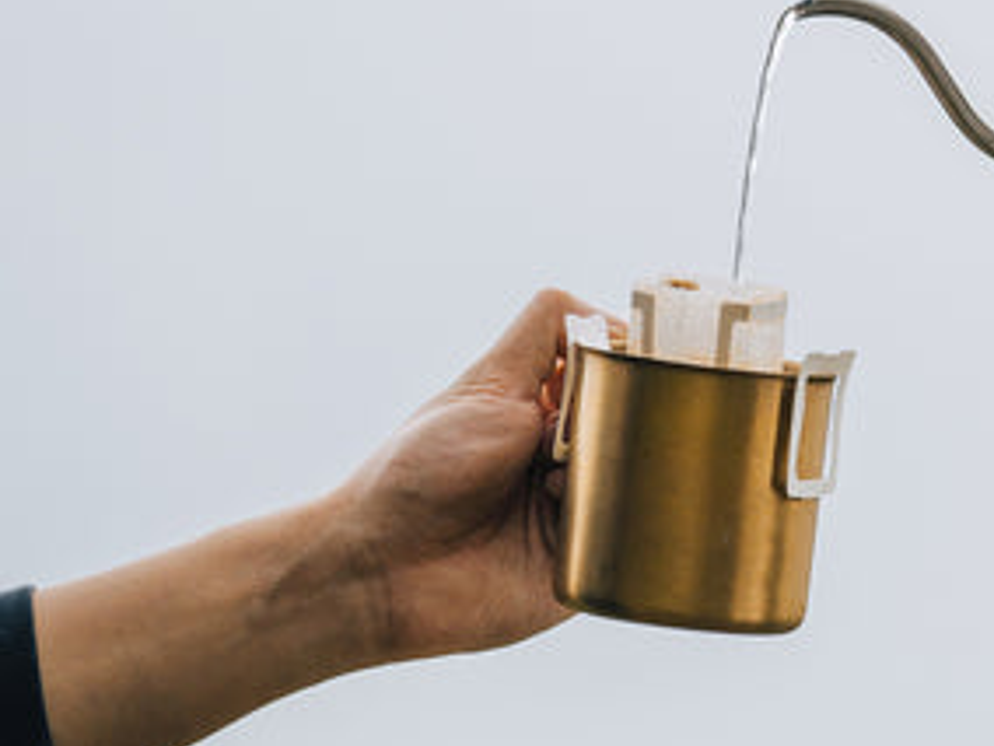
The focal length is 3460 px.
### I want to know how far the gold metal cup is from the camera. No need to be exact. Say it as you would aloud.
one hundred twenty-eight centimetres

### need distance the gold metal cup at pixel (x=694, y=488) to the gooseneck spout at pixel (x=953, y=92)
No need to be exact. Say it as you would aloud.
twenty centimetres

